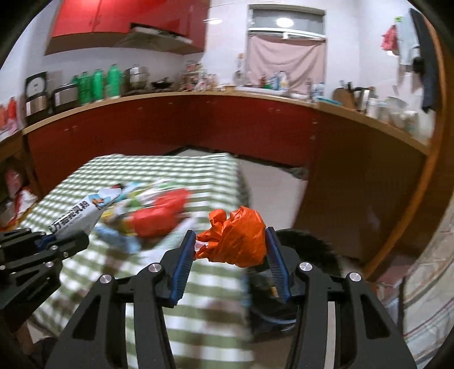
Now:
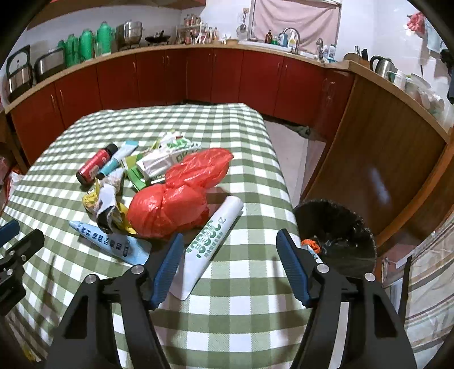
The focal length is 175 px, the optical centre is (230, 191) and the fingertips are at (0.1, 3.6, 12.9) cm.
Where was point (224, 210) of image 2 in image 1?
[186, 226]
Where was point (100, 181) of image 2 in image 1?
[112, 206]
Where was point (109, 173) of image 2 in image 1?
[118, 201]
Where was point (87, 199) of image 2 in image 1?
[104, 215]
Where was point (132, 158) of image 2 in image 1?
[133, 193]
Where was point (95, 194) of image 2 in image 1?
[110, 212]
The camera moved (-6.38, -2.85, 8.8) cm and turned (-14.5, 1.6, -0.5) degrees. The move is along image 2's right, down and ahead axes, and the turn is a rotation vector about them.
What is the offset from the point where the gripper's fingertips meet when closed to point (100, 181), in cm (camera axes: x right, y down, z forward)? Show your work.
In image 1: (112, 206)
Lens distortion: too large to triangulate
Depth by eye ≈ 13.9 cm
Right of the camera ≈ -13.1 cm
Down from the camera ≈ -1.0 cm
From the fingertips = (right, down, depth) − fingertips = (-13.1, -1.0, 13.9) − (0.1, 3.6, 12.9) = (-13.2, -4.6, 1.0) cm
Between the fingers? no
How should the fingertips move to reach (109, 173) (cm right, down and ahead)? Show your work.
In image 1: (118, 201)
Lens distortion: too large to triangulate
Depth by eye ≈ 16.6 cm
Right of the camera ≈ -13.9 cm
Down from the camera ≈ -2.1 cm
From the fingertips = (right, down, depth) − fingertips = (-13.9, -2.1, 16.6) − (0.1, 3.6, 12.9) = (-14.0, -5.7, 3.7) cm
Between the fingers? no
